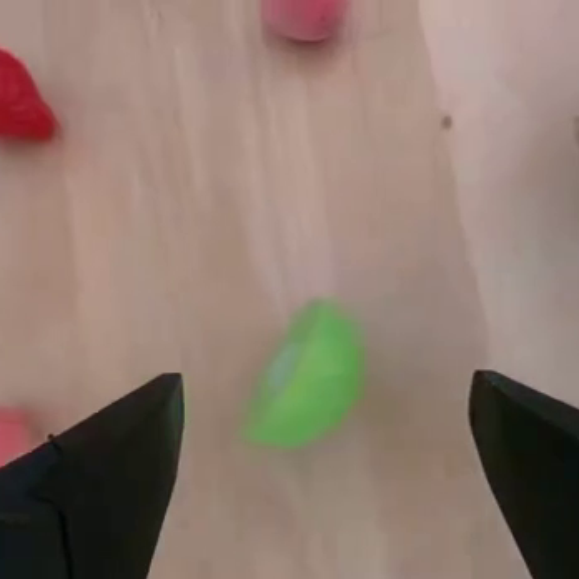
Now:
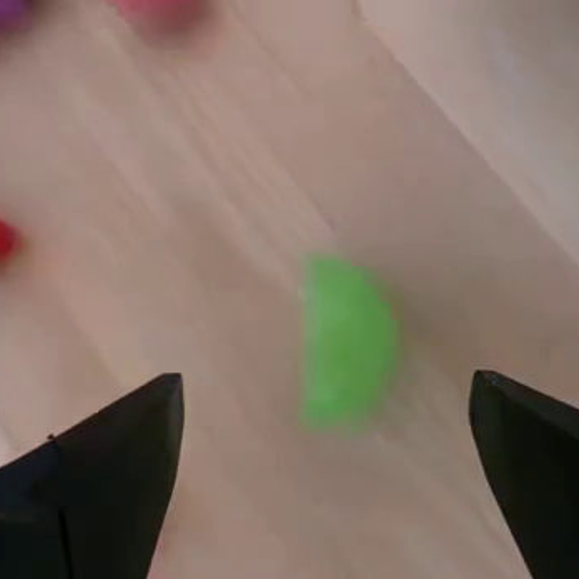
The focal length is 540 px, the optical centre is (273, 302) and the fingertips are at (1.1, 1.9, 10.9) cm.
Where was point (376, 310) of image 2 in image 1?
[353, 369]
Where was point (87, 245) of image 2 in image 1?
[118, 175]
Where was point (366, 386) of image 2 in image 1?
[316, 428]
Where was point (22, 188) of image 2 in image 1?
[83, 89]
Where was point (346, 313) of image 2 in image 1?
[330, 368]
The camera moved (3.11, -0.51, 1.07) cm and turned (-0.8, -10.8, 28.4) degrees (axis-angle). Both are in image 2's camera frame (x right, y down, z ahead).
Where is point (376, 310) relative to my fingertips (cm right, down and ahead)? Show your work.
In image 1: (353, 369)
Lens distortion: small
Without the rotation = (353, 369) rotated by (0.8, 10.8, -28.4) degrees = (479, 291)
Parallax in x = 479 − 376 = 103 px
Pixels from centre = 479 − 273 = 206 px
Depth = (focal length × move right − pixels from centre × move ahead) / parallax = (540 × 3.11 − 206 × 1.07) / 103 = (1679.4 − 220.42) / 103 = 1458.98 / 103 = 14.2 cm
Right of the camera = (x − centre x) × depth / focal length = (376 − 273) × 14.2 / 540 = 2.7 cm
Down from the camera = (y − centre y) × depth / focal length = (310 − 302) × 14.2 / 540 = 0.2 cm
From the fingertips = (right, down, depth) − fingertips = (2.7, 0.2, 14.2) − (1.1, 1.9, 10.9) = (1.6, -1.7, 3.3) cm
Would closing now pinch that exact spot? no
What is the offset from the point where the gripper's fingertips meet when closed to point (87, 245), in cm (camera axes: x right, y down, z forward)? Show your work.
In image 1: (118, 175)
Lens distortion: small
Without the rotation = (118, 175) rotated by (0.8, 10.8, -28.4) degrees = (178, 234)
Parallax in x = 178 − 87 = 91 px
Pixels from centre = 178 − 273 = -95 px
Depth = (focal length × move right − pixels from centre × move ahead) / parallax = (540 × 3.11 − (-95) × 1.07) / 91 = (1679.4 − (-101.65)) / 91 = 1781.05 / 91 = 19.6 cm
Right of the camera = (x − centre x) × depth / focal length = (87 − 273) × 19.6 / 540 = -6.8 cm
Down from the camera = (y − centre y) × depth / focal length = (245 − 302) × 19.6 / 540 = -2.1 cm
From the fingertips = (right, down, depth) − fingertips = (-6.8, -2.1, 19.6) − (1.1, 1.9, 10.9) = (-7.9, -4.0, 8.7) cm
Would closing now pinch that exact spot? no
